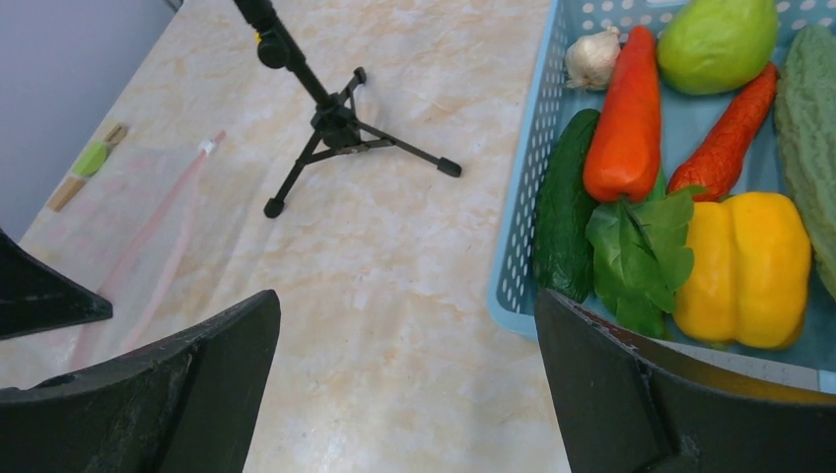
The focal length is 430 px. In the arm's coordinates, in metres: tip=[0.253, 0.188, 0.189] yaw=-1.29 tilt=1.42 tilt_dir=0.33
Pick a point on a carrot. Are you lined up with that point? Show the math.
Carrot: at (622, 165)
Where the gripper would land if it went straight down: (497, 394)
Error right in the image ≈ 0.103 m
Error up in the image ≈ 0.114 m
Image right, in the arm's axes = (cos(yaw), sin(yaw)) = (cos(-1.29), sin(-1.29)) = (0.277, -0.961)
Image up, in the arm's axes = (-sin(yaw), cos(yaw)) = (0.961, 0.277)
Move = error right × image right + error up × image up = 0.103 × (0.277, -0.961) + 0.114 × (0.961, 0.277) = (0.138, -0.067) m
New position = tip + move = (0.253, 0.188) + (0.138, -0.067) = (0.391, 0.121) m
Distance to move = √(0.138² + (-0.067)²) = 0.153 m
Lined up (within 0.02 m)? 0.153 ≥ 0.02, so no
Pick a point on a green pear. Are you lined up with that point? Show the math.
Green pear: at (718, 39)
Where the gripper would land if it went straight down: (497, 394)
Error right in the image ≈ 0.185 m
Error up in the image ≈ 0.205 m
Image right, in the arm's axes = (cos(yaw), sin(yaw)) = (cos(-1.29), sin(-1.29)) = (0.277, -0.961)
Image up, in the arm's axes = (-sin(yaw), cos(yaw)) = (0.961, 0.277)
Move = error right × image right + error up × image up = 0.185 × (0.277, -0.961) + 0.205 × (0.961, 0.277) = (0.248, -0.121) m
New position = tip + move = (0.253, 0.188) + (0.248, -0.121) = (0.501, 0.067) m
Distance to move = √(0.248² + (-0.121)²) = 0.276 m
Lined up (within 0.02 m)? 0.276 ≥ 0.02, so no
